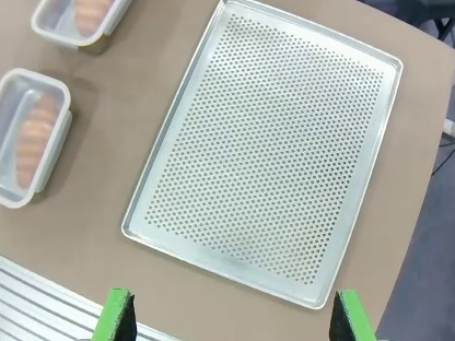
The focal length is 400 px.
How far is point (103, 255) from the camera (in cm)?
54.6
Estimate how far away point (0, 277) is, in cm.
67.5
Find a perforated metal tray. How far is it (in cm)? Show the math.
Location: (249, 192)
Opposite edges: (169, 110), (365, 187)
Size in pixels = sqrt((365 - 169)**2 + (187 - 110)**2) = 211 px
Physical size ~ 30.7 cm
Depth = focal length * physical size / size in pixels = 400 * 30.7 / 211 = 58.2 cm
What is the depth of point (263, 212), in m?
0.555
